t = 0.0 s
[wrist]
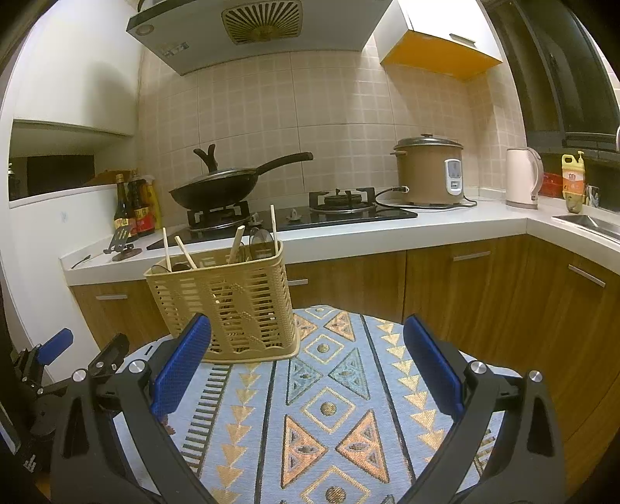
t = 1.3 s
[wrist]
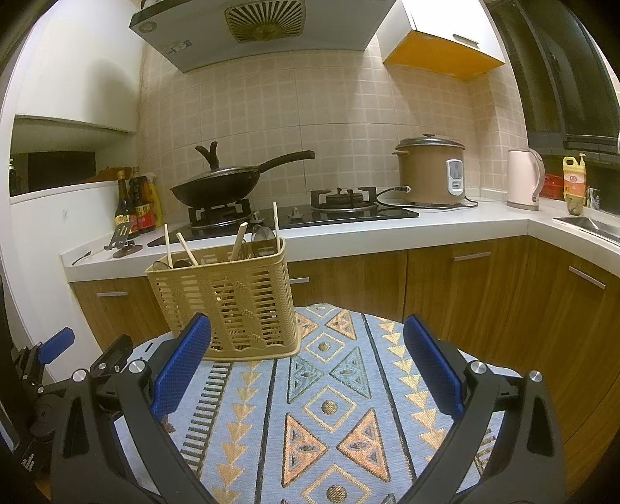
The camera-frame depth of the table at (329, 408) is 8.2 inches.
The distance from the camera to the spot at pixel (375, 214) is 23.5 inches.
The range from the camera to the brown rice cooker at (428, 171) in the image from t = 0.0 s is 27.0 inches.
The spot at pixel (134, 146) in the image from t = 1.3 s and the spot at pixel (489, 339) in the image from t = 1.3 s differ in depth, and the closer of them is the spot at pixel (489, 339) in the image from t = 1.3 s.
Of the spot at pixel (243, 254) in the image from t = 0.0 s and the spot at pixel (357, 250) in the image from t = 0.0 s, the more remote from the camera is the spot at pixel (357, 250) in the image from t = 0.0 s.
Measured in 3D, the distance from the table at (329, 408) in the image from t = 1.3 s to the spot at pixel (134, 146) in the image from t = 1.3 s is 50.9 inches.
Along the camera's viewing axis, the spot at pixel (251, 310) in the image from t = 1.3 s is 10.6 inches out.
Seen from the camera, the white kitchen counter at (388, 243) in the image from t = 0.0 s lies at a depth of 18.7 inches.
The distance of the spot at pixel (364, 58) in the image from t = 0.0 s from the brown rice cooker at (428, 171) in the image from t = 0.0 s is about 27.0 inches.
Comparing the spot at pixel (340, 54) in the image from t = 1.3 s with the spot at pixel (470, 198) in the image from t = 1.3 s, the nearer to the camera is the spot at pixel (340, 54) in the image from t = 1.3 s.
